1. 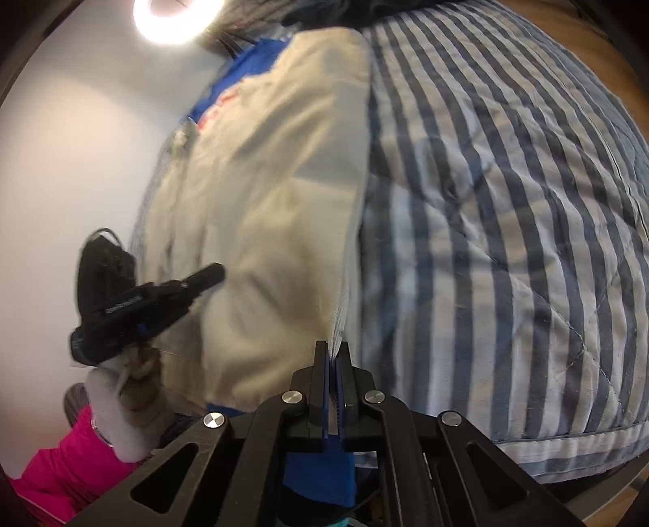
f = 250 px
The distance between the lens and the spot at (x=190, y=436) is 56 mm.
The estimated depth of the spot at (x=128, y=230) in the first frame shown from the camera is 518 mm.
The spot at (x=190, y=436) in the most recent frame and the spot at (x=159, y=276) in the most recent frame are 336 mm apart.
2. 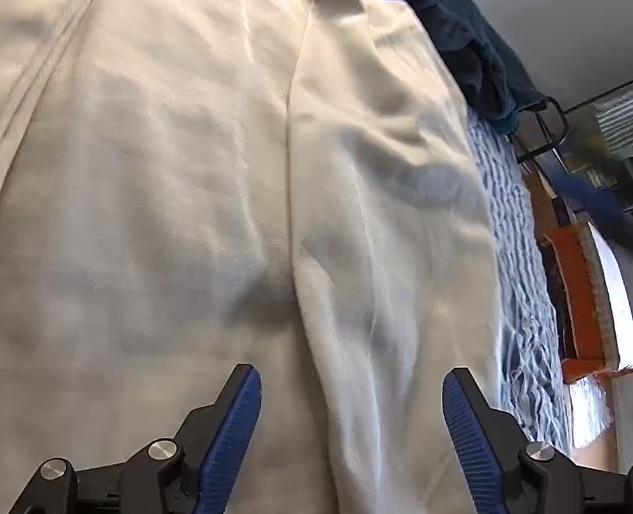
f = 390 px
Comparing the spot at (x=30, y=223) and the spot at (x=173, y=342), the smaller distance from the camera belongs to the spot at (x=30, y=223).
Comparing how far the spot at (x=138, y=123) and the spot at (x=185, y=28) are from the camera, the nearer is the spot at (x=138, y=123).
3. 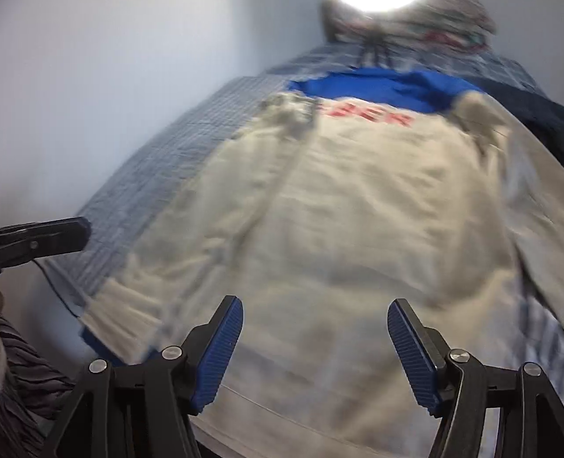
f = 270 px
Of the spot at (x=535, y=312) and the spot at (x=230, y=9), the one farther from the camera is the spot at (x=230, y=9).
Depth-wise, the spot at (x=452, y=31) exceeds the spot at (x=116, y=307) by 501 mm.
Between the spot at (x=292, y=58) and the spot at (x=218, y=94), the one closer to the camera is the spot at (x=218, y=94).
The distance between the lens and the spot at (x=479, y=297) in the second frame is 255 mm.
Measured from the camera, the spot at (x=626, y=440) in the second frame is 2212 mm away.
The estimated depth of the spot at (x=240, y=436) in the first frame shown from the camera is 62 mm.
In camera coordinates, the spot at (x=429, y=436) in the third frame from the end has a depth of 62 mm.
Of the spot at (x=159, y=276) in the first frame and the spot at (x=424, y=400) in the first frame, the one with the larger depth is the spot at (x=159, y=276) in the first frame.
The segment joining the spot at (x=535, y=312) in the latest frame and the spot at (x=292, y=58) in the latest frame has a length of 1056 mm.
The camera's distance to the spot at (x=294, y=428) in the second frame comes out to 153 mm.
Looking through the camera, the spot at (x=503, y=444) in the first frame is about 90 mm away.
